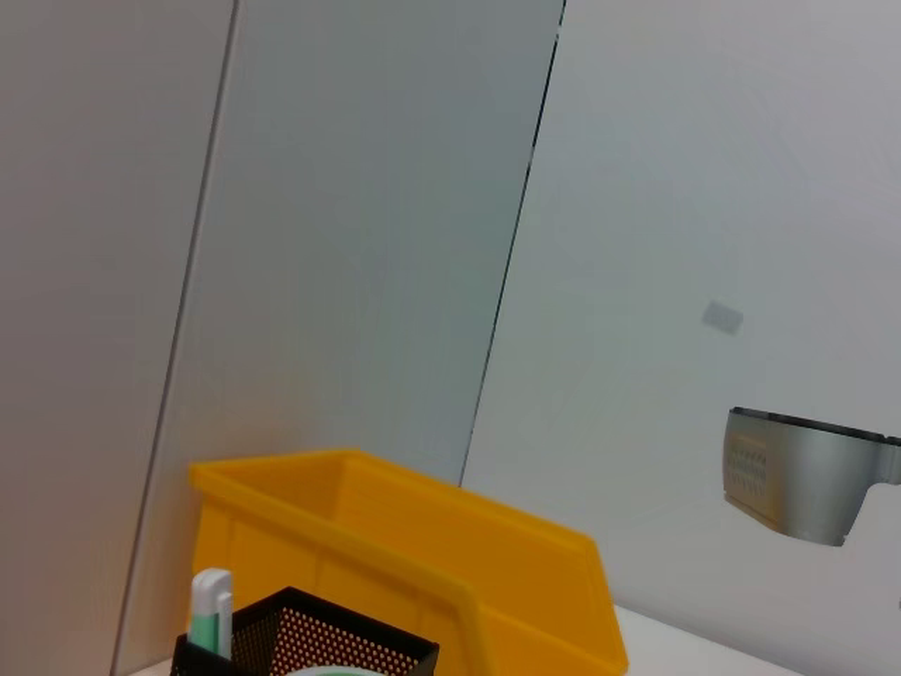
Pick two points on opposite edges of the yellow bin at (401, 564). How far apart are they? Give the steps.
Actual size ≈ 24.1 cm
Edge pixels: (203, 496), (620, 638)
Apparent size = √((620 − 203)² + (638 − 496)²) = 441 px
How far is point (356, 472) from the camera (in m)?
0.570
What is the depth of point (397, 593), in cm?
39.9
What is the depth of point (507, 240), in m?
0.793
